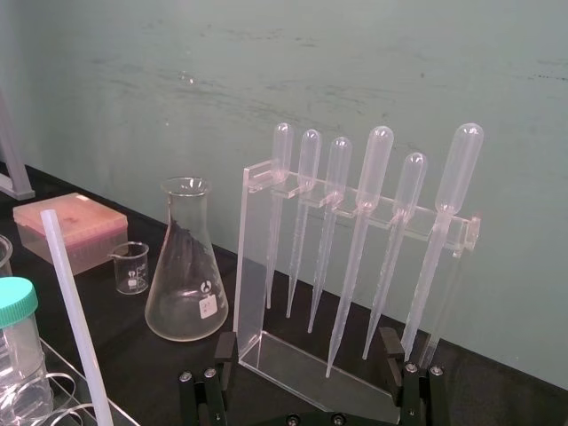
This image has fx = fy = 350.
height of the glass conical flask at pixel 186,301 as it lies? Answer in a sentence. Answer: Its top is 15.1 centimeters up.
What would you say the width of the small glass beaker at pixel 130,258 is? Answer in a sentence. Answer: My estimate is 3.5 centimeters.
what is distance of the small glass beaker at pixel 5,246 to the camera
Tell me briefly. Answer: Somewhere near 25.5 centimeters.
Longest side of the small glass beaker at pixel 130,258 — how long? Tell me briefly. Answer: About 6.1 centimeters.
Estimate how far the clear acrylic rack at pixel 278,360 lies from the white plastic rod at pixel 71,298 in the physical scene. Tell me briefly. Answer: Approximately 22.8 centimeters.
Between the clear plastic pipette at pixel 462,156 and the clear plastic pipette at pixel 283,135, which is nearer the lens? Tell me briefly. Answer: The clear plastic pipette at pixel 462,156, it seems.
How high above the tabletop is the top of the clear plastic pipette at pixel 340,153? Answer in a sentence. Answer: Its top is 22.0 centimeters up.
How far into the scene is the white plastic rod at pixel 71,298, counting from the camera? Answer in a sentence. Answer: The depth is 14.6 centimeters.
